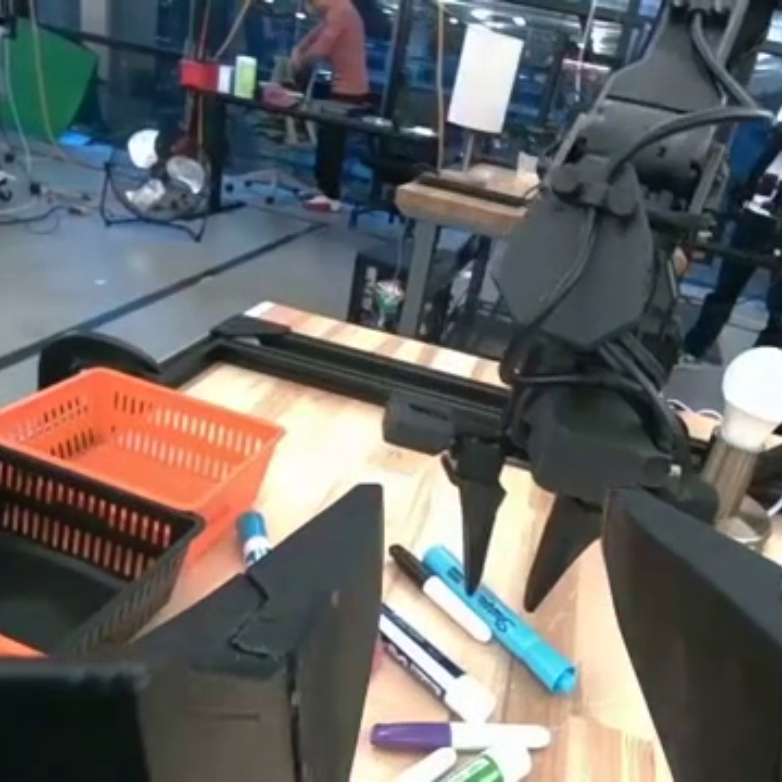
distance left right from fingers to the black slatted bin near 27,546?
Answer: 0.243 meters to the left.
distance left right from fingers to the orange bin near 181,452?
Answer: 0.188 meters to the left.
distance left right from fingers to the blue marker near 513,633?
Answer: 0.033 meters to the right.
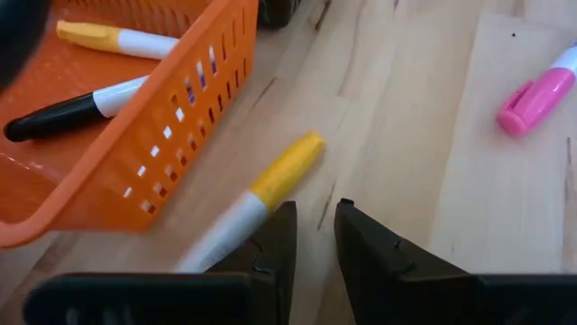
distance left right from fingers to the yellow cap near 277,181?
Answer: 0.015 meters to the left.
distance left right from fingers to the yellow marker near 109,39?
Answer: 0.102 meters to the left.
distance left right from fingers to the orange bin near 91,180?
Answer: 0.059 meters to the left.
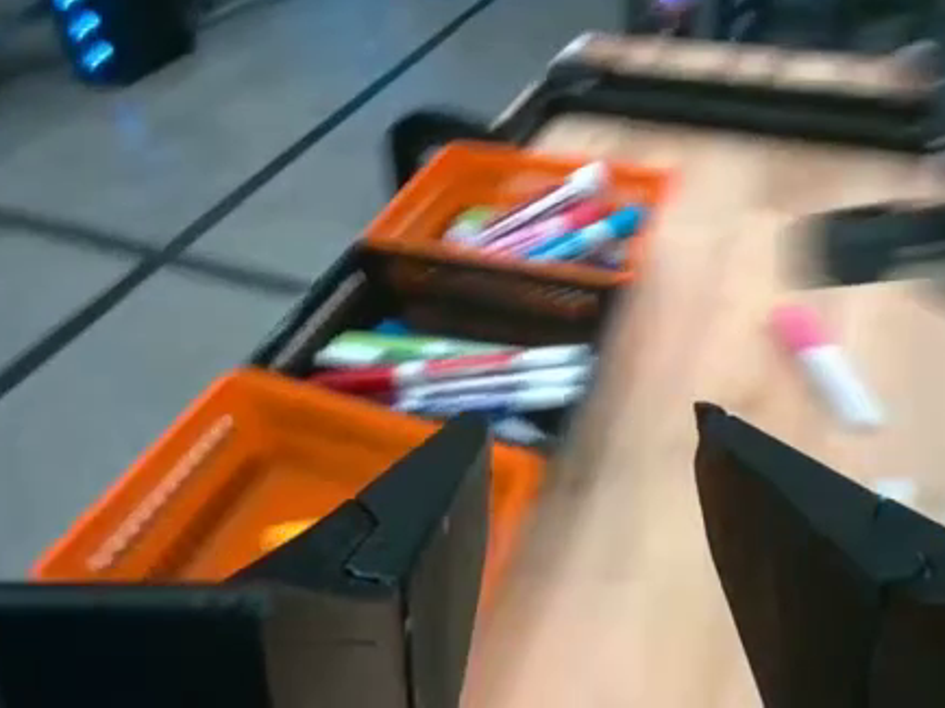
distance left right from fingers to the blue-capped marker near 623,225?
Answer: 0.041 meters to the right.
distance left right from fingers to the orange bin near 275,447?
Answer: 0.133 meters to the left.
